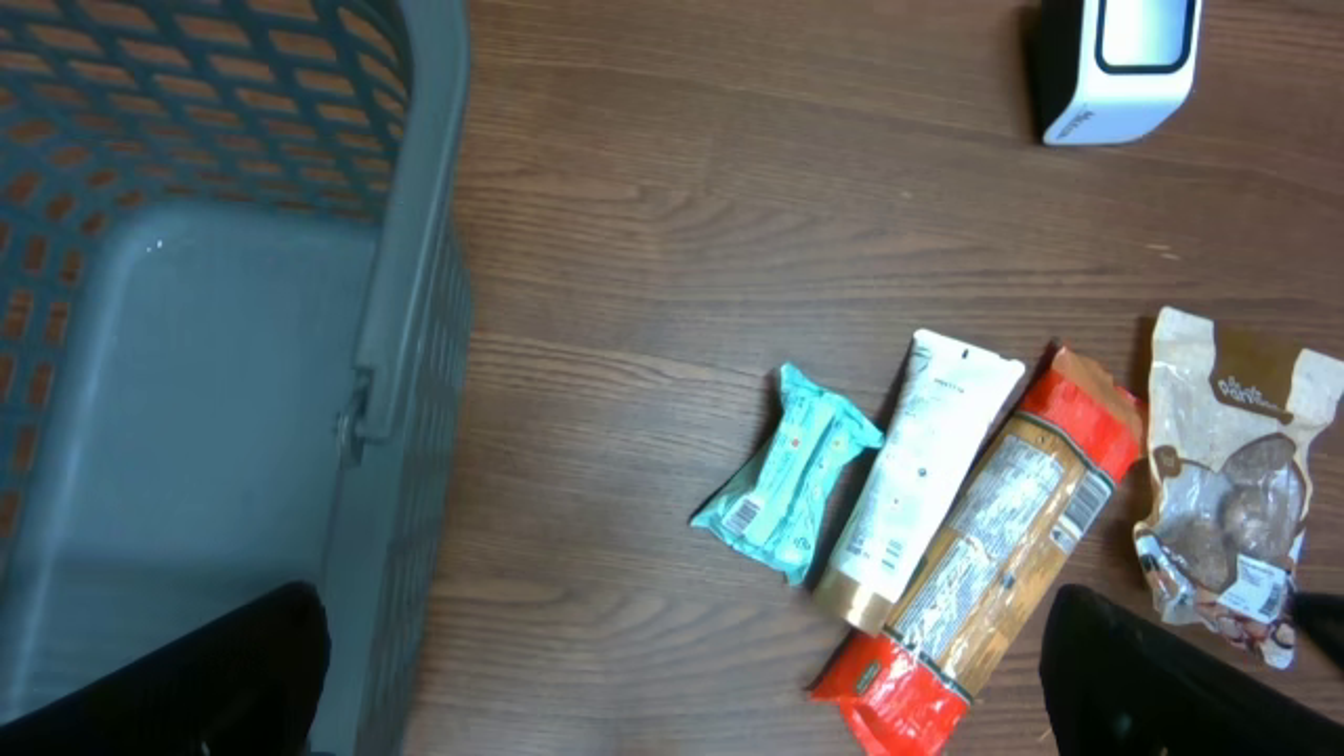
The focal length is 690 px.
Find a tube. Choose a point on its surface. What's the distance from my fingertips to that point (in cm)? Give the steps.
Where the fingertips would meet: at (668, 621), depth ≈ 9.5 cm
Tube: at (958, 385), depth ≈ 46.4 cm
Forward = object depth − fingertip depth = 46.4 − 9.5 = 36.9 cm
Right of the fingertips ≈ 19.4 cm
Down from the fingertips ≈ -3.0 cm
Distance = √(forward² + right² + down²) = √(36.9² + 19.4² + (-3.0)²) = 41.8 cm
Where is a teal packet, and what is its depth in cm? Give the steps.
Pixel: (763, 513)
Edges: (744, 554), (836, 396)
Apparent size = √((836 − 744)² + (554 − 396)²) = 183 px
True size ≈ 11.9 cm
Distance = focal length × true size / apparent size = 690 × 11.9 / 183 = 44.9 cm
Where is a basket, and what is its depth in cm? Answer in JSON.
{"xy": [236, 301], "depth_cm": 43.9}
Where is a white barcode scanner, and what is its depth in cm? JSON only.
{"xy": [1114, 51], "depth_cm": 46.6}
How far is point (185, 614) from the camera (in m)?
0.411
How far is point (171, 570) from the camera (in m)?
0.414
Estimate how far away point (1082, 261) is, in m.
0.520
